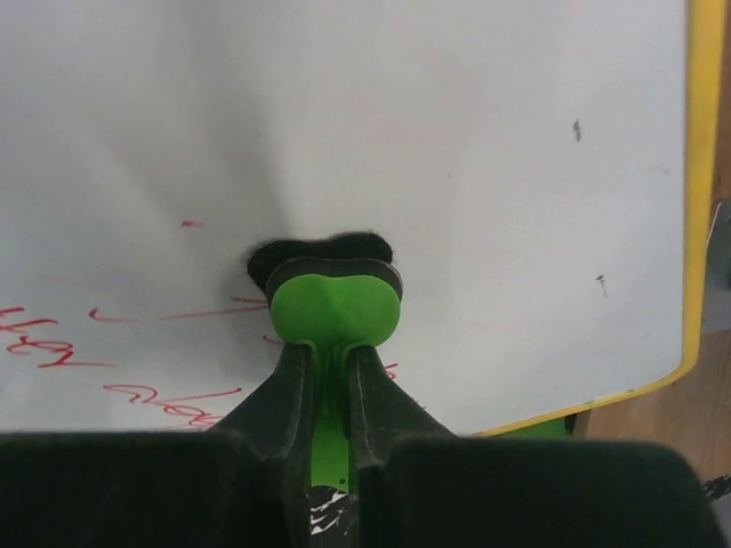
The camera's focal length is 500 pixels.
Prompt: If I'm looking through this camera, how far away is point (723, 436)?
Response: Approximately 43.0 cm.

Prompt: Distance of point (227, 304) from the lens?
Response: About 14.7 cm from the camera.

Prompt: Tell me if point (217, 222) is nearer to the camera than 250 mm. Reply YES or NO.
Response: YES

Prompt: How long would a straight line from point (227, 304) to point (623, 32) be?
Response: It comes to 11.8 cm.

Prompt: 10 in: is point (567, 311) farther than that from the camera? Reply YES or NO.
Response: NO

